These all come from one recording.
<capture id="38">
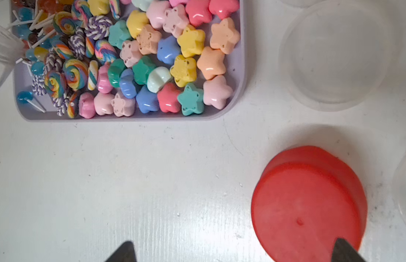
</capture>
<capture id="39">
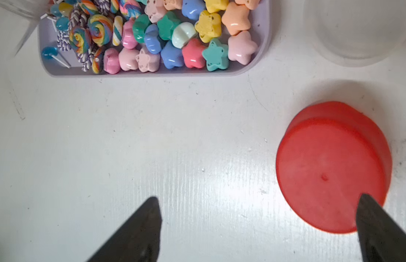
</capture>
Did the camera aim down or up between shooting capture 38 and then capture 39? Down
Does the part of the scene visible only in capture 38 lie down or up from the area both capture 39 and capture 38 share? Up
